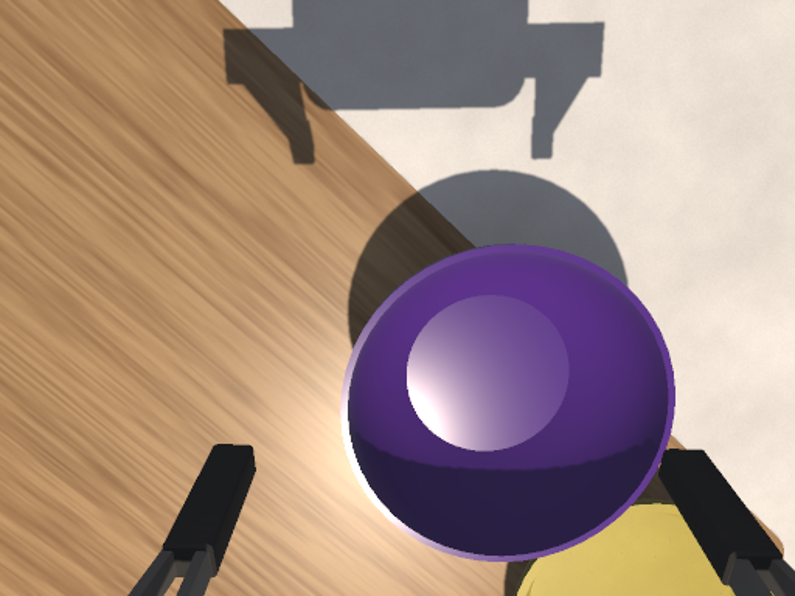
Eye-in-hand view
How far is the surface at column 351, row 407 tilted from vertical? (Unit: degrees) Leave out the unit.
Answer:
14
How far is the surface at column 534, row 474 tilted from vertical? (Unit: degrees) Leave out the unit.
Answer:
41
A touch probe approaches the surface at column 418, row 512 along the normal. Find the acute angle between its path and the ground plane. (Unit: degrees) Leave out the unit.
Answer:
14
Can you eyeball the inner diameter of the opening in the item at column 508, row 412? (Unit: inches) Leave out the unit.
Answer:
4.6
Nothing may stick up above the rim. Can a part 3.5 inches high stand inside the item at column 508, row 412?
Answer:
no
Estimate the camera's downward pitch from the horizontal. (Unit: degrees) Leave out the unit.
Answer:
79
